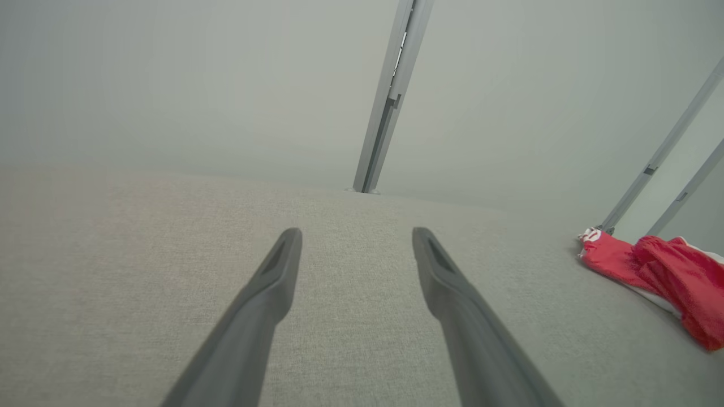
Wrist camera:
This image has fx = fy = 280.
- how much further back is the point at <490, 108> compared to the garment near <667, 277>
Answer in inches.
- 13.7 inches.
